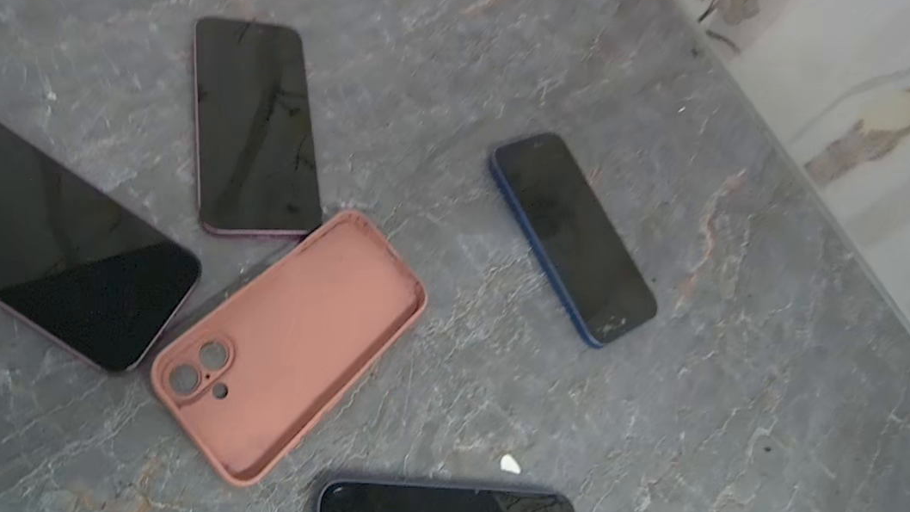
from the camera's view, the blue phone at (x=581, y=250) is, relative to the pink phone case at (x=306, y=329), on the right.
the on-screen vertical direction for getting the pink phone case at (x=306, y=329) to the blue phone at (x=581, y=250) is up
